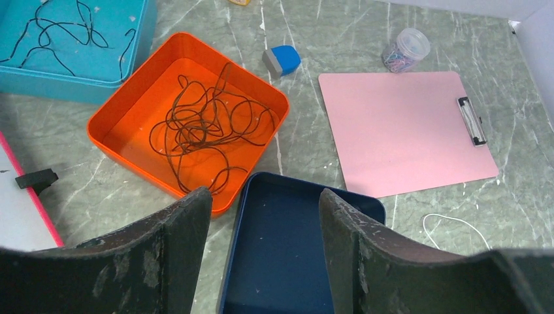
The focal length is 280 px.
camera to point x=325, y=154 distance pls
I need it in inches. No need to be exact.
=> 17in
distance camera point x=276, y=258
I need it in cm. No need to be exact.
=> 37cm
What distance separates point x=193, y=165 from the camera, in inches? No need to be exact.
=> 15in
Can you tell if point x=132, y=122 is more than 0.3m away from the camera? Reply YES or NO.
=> YES
